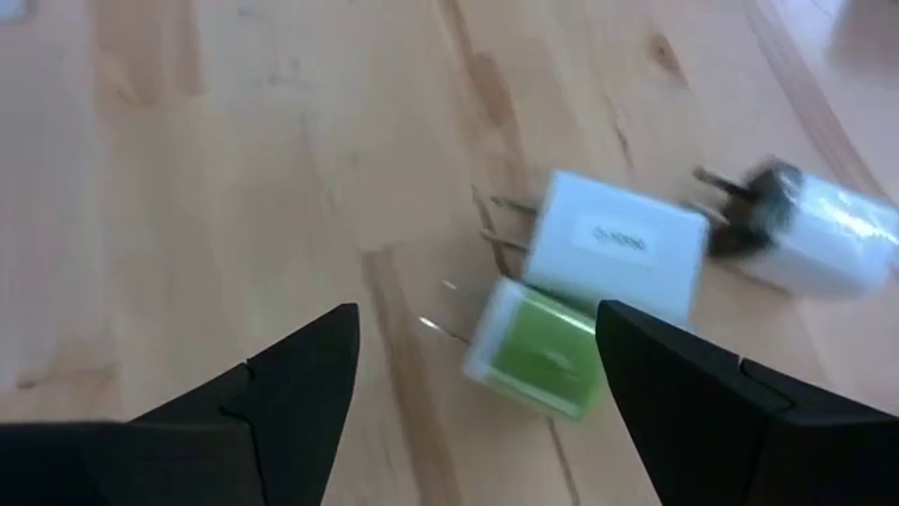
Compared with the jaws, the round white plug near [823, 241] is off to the right.
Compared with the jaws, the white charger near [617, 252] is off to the right.
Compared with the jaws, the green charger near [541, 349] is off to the right.
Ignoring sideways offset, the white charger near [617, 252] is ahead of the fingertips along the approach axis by 2.4 cm.
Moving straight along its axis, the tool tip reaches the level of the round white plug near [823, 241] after 1.9 cm.
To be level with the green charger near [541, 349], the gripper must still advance 0.5 cm.
